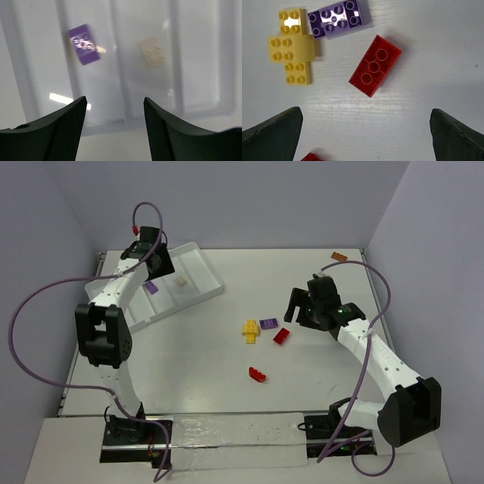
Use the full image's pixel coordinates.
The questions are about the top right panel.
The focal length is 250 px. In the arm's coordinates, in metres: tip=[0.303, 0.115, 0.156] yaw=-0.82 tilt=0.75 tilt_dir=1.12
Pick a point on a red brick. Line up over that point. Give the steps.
Red brick: pixel (375, 65)
Going straight down, the gripper lands at: (410, 77)
Gap right in the picture ≈ -0.036 m
Gap up in the picture ≈ 0.014 m
Picture right, in the arm's axes = (cos(yaw), sin(yaw)) = (cos(-0.82), sin(-0.82)) = (0.682, -0.731)
Picture up, in the arm's axes = (-sin(yaw), cos(yaw)) = (0.731, 0.682)
Move = gap right · picture right + gap up · picture up = -0.036 · (0.682, -0.731) + 0.014 · (0.731, 0.682) = (-0.014, 0.036) m
New position = tip + move = (0.303, 0.115) + (-0.014, 0.036) = (0.289, 0.151) m
Distance to move = √((-0.014)² + 0.036²) = 0.039 m
Lined up before the move (within 0.02 m)? 0.039 ≥ 0.02, so no
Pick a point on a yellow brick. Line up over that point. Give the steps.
Yellow brick: pixel (291, 46)
Going straight down, the gripper lands at: (410, 77)
Gap right in the picture ≈ -0.134 m
Gap up in the picture ≈ 0.035 m
Picture right, in the arm's axes = (cos(yaw), sin(yaw)) = (cos(-0.82), sin(-0.82)) = (0.682, -0.731)
Picture up, in the arm's axes = (-sin(yaw), cos(yaw)) = (0.731, 0.682)
Move = gap right · picture right + gap up · picture up = -0.134 · (0.682, -0.731) + 0.035 · (0.731, 0.682) = (-0.066, 0.122) m
New position = tip + move = (0.303, 0.115) + (-0.066, 0.122) = (0.237, 0.237) m
Distance to move = √((-0.066)² + 0.122²) = 0.139 m
Lined up before the move (within 0.02 m)? 0.139 ≥ 0.02, so no
